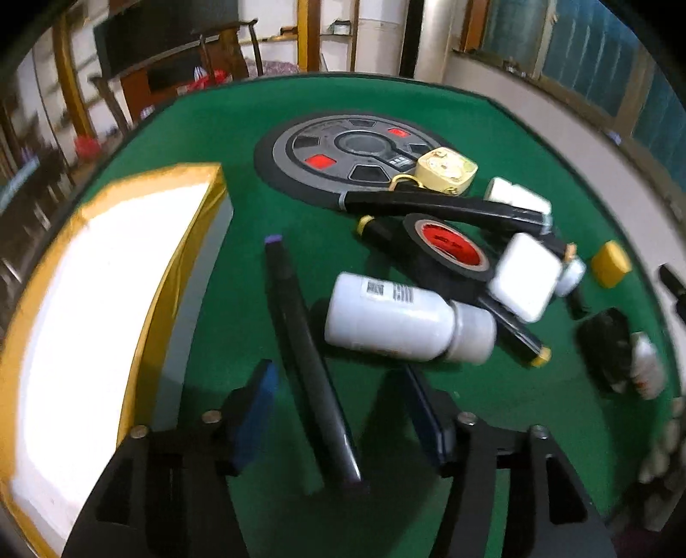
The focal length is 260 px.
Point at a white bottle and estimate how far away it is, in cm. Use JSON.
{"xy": [389, 318], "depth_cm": 11.4}
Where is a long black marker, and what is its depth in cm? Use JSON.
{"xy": [327, 429], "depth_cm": 10.4}
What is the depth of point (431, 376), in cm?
13.3
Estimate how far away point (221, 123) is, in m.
0.303
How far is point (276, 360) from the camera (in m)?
0.136
